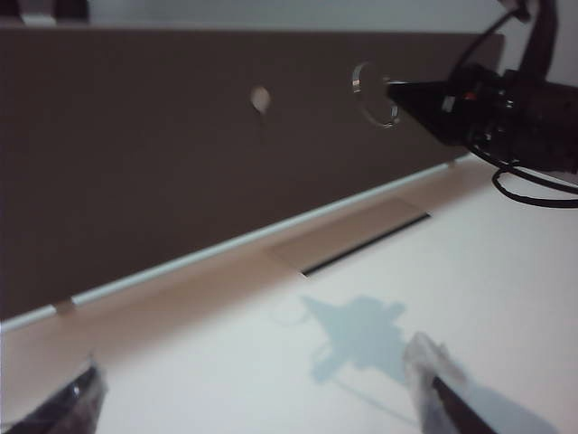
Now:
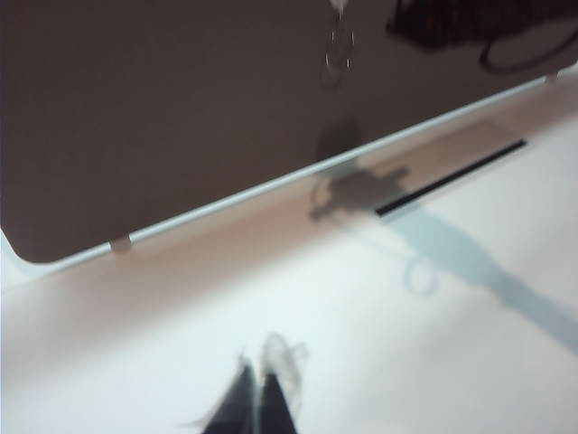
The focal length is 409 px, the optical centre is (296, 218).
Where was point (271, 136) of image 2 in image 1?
[208, 208]
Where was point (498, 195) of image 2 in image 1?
[405, 257]
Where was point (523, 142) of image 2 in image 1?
[428, 215]
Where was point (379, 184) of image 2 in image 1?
[306, 250]
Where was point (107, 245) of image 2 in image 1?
[51, 308]
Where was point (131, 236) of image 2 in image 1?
[74, 299]
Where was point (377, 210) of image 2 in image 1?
[303, 271]
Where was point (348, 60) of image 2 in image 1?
[272, 147]
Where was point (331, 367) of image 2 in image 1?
[255, 406]
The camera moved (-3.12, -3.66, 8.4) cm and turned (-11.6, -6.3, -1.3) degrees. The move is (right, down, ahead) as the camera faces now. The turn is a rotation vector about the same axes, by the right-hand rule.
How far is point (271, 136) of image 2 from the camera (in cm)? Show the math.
Match in image 1: (208, 208)
Lens distortion: small
Corrected for the turn = (208, 208) rotated by (11.6, 6.3, 1.3) degrees = (254, 123)
Disparity in x = 254 − 271 = -17 px
Pixels from centre = 254 − 296 = -42 px
Depth = (focal length × move right − pixels from centre × move ahead) / disparity = (409 × (-3.12) − (-42) × 8.4) / (-17) = (-1276.08 − (-352.8)) / (-17) = -923.28 / (-17) = 54.3 cm
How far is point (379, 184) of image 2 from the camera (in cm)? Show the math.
Match in image 1: (306, 250)
Lens distortion: small
Corrected for the turn = (306, 250) rotated by (11.6, 6.3, 1.3) degrees = (352, 167)
Disparity in x = 352 − 379 = -27 px
Pixels from centre = 352 − 296 = 56 px
Depth = (focal length × move right − pixels from centre × move ahead) / disparity = (409 × (-3.12) − 56 × 8.4) / (-27) = (-1276.08 − 470.4) / (-27) = -1746.48 / (-27) = 64.7 cm
